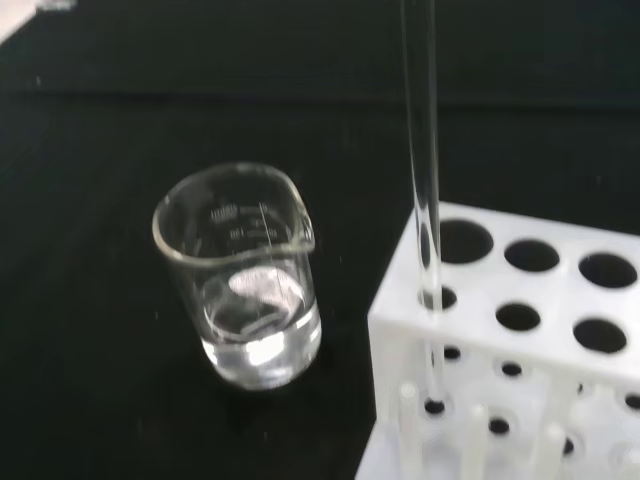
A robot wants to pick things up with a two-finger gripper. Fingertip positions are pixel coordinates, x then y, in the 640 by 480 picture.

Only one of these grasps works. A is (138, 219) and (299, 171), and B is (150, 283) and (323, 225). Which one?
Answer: B

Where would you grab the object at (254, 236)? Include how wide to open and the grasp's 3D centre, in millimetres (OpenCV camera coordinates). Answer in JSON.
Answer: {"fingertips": [[147, 282], [326, 226]], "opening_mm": 90, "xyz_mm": [-40, 6, 296]}

